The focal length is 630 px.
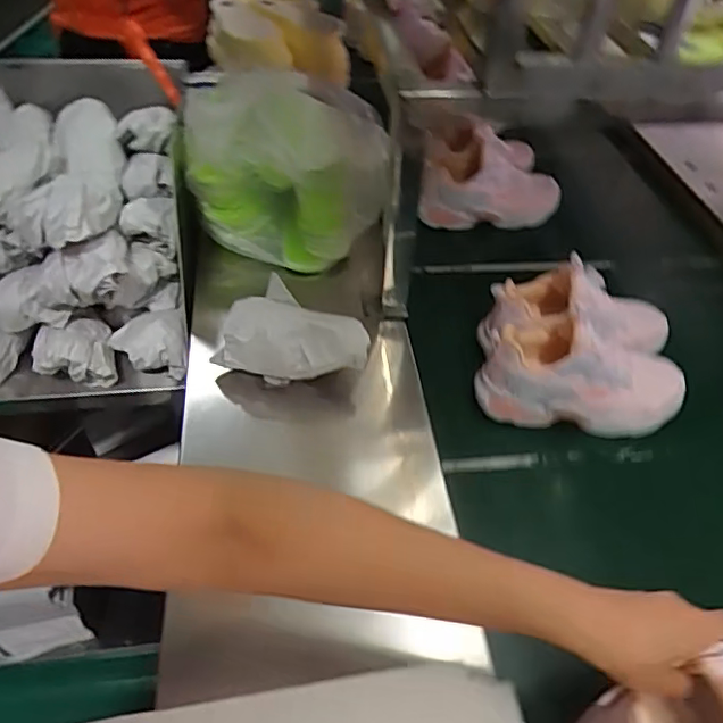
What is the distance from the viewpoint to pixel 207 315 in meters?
0.870

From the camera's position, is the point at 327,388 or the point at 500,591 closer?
the point at 500,591

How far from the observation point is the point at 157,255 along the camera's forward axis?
0.711 metres

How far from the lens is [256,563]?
368mm

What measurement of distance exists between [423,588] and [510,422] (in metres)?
0.302

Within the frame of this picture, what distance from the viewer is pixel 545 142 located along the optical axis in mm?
1166

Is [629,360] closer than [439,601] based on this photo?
No

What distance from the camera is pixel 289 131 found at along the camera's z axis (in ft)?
2.461

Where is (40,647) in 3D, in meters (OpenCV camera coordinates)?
(-0.563, 0.501, 1.109)

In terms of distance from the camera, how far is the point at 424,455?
922 millimetres

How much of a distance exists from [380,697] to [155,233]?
52.7 centimetres

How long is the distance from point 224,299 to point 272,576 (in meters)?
0.555

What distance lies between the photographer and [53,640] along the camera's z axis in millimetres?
1111

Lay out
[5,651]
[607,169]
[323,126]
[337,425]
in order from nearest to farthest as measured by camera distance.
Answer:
[323,126], [337,425], [5,651], [607,169]

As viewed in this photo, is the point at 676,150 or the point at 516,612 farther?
the point at 676,150

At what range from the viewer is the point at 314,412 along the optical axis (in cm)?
67.7

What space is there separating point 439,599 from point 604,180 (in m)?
1.068

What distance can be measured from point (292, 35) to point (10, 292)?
663 millimetres

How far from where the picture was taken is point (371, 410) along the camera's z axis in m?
0.906

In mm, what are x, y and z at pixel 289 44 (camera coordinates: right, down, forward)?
(-121, -531, 1061)

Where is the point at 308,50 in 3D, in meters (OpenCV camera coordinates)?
(-0.088, -0.515, 1.049)

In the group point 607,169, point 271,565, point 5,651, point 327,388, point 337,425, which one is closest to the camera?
point 271,565

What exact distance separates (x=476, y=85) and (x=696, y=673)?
1.632 ft
